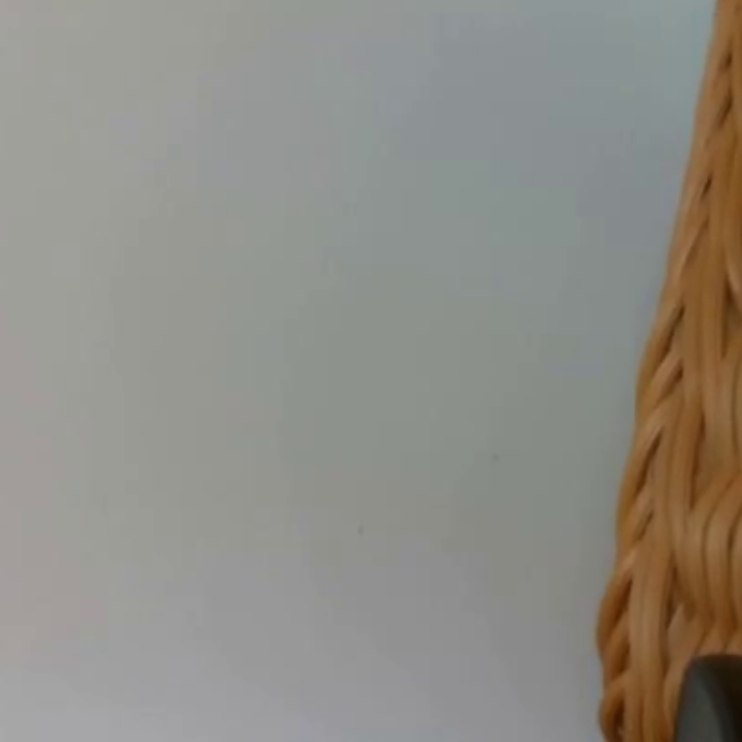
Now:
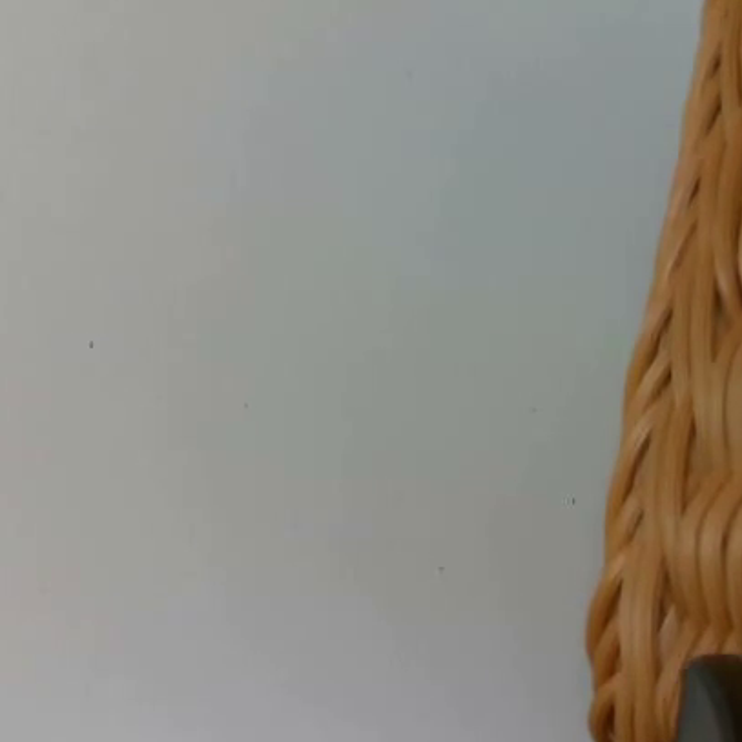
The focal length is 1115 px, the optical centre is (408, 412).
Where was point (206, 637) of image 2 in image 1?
[107, 608]
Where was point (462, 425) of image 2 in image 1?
[378, 386]
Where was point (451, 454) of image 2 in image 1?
[367, 416]
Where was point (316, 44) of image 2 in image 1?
out of view
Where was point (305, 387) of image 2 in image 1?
[210, 347]
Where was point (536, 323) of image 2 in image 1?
[456, 279]
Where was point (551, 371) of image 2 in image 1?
[472, 328]
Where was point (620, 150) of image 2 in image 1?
[543, 100]
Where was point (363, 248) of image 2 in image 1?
[270, 202]
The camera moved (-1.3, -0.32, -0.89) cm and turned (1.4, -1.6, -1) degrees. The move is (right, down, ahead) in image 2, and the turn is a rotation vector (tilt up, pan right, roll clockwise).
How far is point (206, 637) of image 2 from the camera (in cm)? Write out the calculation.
Same point in image 1: (107, 608)
Lens distortion: small
Without the rotation = (107, 608) rotated by (-1.4, 1.6, 1) degrees = (135, 630)
Parallax in x = 135 − 206 = -71 px
Pixels from centre = 135 − 408 = -273 px
Depth = (focal length × move right − pixels from centre × move ahead) / parallax = (1115 × (-1.3) − (-273) × (-0.89)) / (-71) = (-1449.5 − 242.97) / (-71) = -1692.47 / (-71) = 23.8 cm
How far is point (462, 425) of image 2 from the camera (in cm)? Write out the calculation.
Same point in image 1: (378, 386)
Lens distortion: small
Without the rotation = (378, 386) rotated by (-1.4, 1.6, 1) degrees = (409, 413)
Parallax in x = 409 − 462 = -53 px
Pixels from centre = 409 − 408 = 1 px
Depth = (focal length × move right − pixels from centre × move ahead) / parallax = (1115 × (-1.3) − 1 × (-0.89)) / (-53) = (-1449.5 − (-0.89)) / (-53) = -1448.61 / (-53) = 27.3 cm
